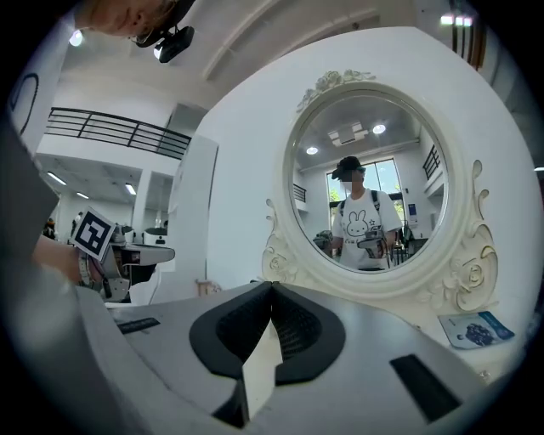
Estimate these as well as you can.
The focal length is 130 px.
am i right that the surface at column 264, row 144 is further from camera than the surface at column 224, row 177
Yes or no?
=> no
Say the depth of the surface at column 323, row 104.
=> The distance from the camera to the surface at column 323, row 104 is 0.35 meters.
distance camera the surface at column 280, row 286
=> Measured from the camera, the surface at column 280, row 286 is 0.10 meters away.
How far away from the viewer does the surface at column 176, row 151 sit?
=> The z-distance from the camera to the surface at column 176, row 151 is 2.69 meters.
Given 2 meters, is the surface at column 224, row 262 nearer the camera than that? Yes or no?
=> yes
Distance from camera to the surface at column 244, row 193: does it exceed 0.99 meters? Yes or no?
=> no
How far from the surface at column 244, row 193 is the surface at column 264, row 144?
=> The surface at column 244, row 193 lies at a distance from the surface at column 264, row 144 of about 0.26 meters.
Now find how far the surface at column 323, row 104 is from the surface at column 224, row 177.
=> Taking depth into account, the surface at column 224, row 177 and the surface at column 323, row 104 are 0.73 meters apart.
